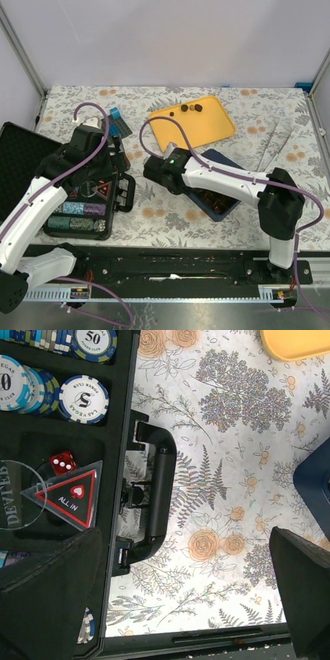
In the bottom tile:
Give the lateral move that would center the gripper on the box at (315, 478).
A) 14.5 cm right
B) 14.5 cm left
A
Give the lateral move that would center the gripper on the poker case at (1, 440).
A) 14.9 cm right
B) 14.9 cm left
B
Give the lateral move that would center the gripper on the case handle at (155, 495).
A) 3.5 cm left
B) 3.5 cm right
A
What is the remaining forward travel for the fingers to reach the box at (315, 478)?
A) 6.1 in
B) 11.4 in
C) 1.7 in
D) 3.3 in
A
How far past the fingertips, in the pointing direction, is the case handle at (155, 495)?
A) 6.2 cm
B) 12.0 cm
B
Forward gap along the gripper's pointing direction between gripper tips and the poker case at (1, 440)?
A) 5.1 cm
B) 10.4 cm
B
